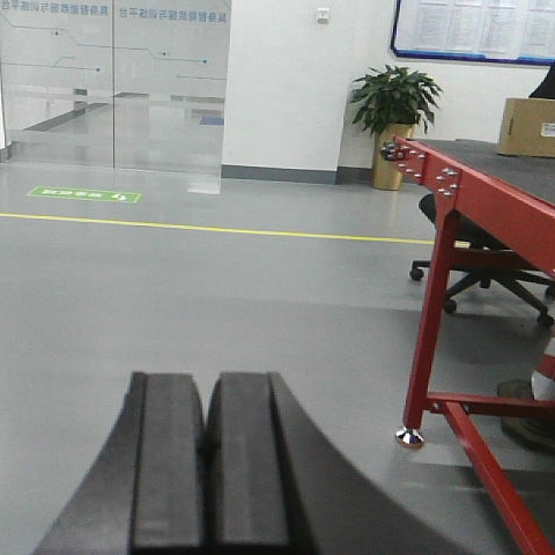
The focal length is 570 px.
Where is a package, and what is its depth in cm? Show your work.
Position in the image: (538, 127)
Opposite edges: (536, 155), (539, 99)
Apparent span = √((539 - 536)² + (155 - 99)²) = 56 px
Real span ≈ 14.7 cm
Distance = focal length × real span / apparent span = 570 × 14.7 / 56 = 149.6 cm
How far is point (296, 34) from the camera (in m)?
4.38
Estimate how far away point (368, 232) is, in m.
3.48
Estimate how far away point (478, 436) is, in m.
1.44
